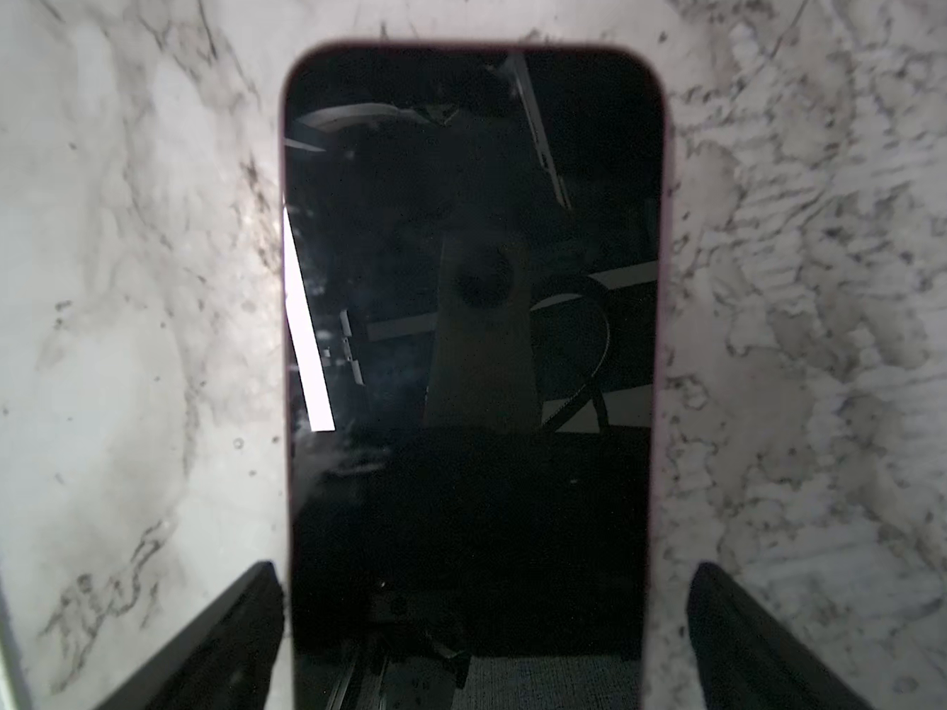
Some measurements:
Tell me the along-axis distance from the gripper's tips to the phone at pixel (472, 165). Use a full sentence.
Depth-wise, along the approach, the phone at pixel (472, 165) lies in front of the fingers by 3.8 centimetres.

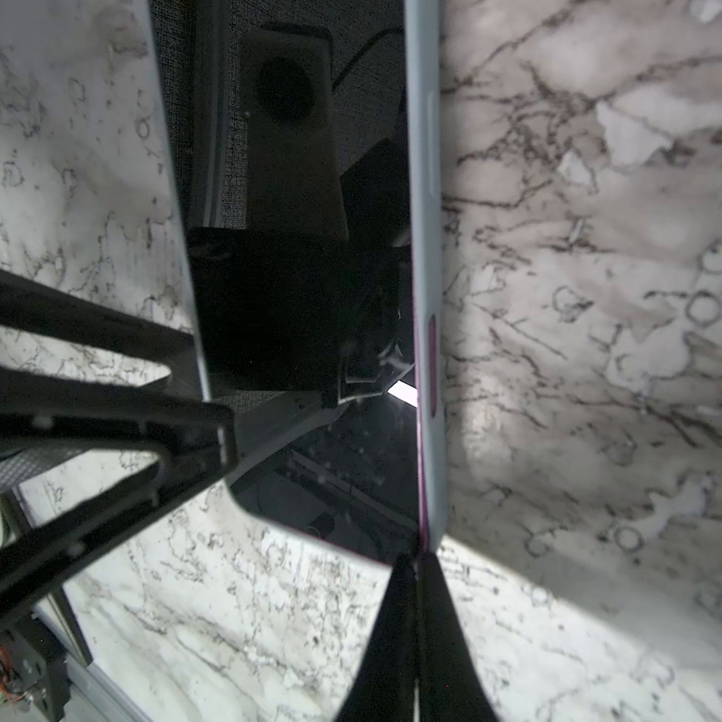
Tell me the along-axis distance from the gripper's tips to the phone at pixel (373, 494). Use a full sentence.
Depth-wise, along the approach, the phone at pixel (373, 494) lies in front of the fingers by 1.7 centimetres.

